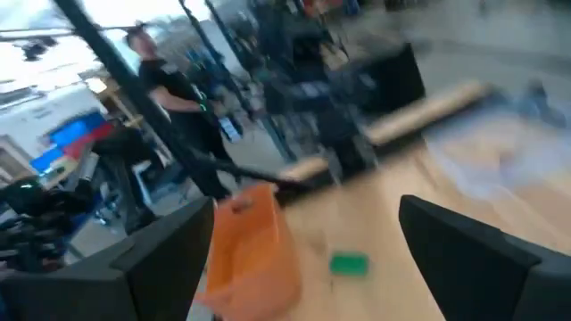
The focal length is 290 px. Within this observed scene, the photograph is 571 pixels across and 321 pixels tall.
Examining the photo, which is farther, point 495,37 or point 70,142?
point 70,142

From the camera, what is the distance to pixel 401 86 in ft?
7.979

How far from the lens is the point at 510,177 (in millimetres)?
475

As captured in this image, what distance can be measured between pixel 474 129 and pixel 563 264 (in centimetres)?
67.9

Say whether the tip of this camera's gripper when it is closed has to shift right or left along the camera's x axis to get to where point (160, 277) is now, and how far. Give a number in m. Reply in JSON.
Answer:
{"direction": "left", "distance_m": 0.040}

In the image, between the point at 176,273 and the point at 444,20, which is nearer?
the point at 176,273

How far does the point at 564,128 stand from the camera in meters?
0.477

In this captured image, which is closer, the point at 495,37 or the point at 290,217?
the point at 290,217

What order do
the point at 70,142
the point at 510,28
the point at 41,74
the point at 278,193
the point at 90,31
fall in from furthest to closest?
the point at 41,74 > the point at 70,142 > the point at 510,28 > the point at 278,193 > the point at 90,31

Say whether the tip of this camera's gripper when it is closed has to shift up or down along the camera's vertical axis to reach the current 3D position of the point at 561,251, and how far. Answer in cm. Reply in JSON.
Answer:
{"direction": "down", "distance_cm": 10.1}

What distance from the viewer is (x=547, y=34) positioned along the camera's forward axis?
8.242ft

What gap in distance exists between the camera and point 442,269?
0.083 metres

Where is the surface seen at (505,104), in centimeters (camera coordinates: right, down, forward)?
(47.2, -11.3, 60.7)

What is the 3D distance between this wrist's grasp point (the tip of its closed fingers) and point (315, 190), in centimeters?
65.2

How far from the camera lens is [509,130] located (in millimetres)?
575

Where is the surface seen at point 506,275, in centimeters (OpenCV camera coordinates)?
(4.9, 2.6, 6.2)

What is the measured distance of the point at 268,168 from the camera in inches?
105.63

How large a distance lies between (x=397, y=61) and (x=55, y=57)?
4.614 meters

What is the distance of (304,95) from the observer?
0.379 m

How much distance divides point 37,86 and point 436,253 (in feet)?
17.995

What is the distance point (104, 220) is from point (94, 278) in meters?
4.536

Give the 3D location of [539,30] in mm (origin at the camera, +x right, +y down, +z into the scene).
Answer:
(2362, -1174, 2639)

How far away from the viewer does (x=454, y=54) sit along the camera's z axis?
3.095m

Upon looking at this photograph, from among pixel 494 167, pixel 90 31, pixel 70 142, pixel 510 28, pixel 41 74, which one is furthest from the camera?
pixel 41 74

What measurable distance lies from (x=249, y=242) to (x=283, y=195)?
0.503 feet

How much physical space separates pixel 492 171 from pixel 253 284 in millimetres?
444

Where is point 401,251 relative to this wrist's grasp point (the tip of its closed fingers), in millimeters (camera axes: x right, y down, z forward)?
(188, 138, 373)
